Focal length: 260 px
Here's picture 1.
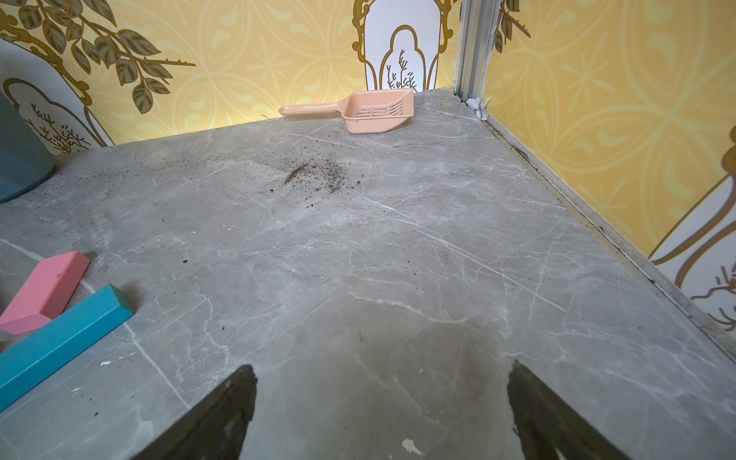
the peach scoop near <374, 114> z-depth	0.370 m
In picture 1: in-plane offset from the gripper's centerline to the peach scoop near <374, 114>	0.006 m to the left, then 0.064 m up
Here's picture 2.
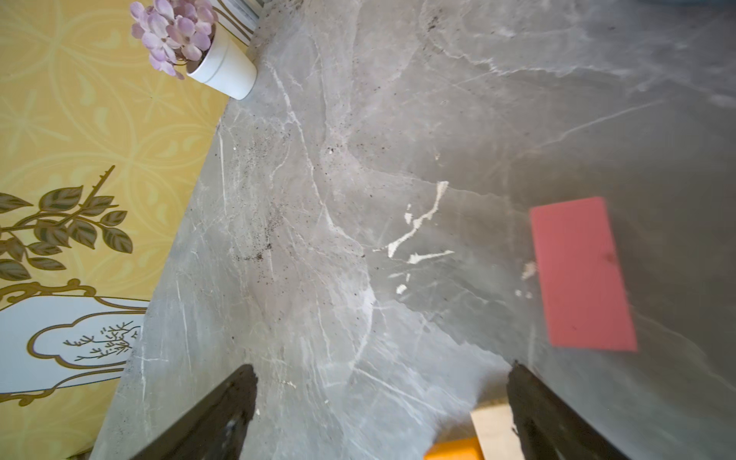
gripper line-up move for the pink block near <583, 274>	0.088 m to the right, then 0.022 m up
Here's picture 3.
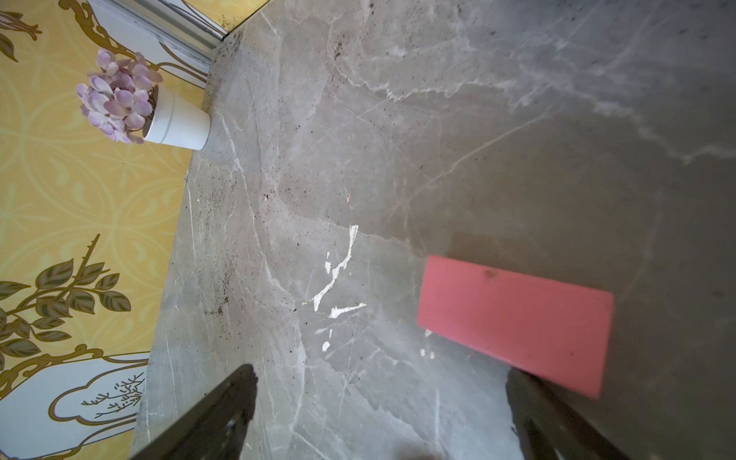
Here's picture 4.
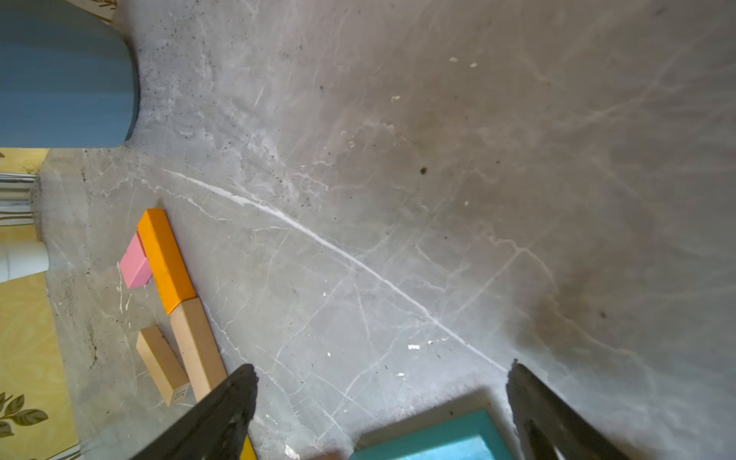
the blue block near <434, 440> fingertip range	0.053 m
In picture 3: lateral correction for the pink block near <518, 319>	Right
